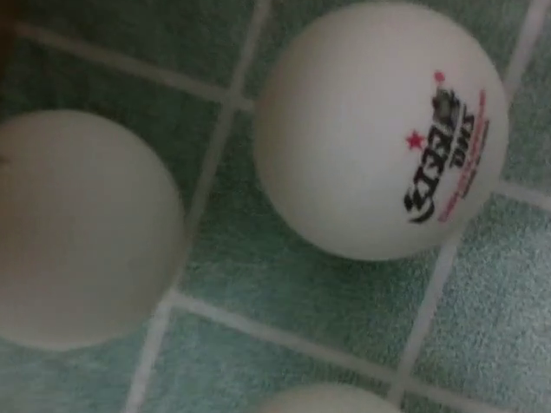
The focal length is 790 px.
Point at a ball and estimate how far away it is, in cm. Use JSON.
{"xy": [379, 107], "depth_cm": 10.9}
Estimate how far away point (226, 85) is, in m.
0.149
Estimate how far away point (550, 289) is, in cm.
14.3
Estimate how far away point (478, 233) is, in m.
0.144
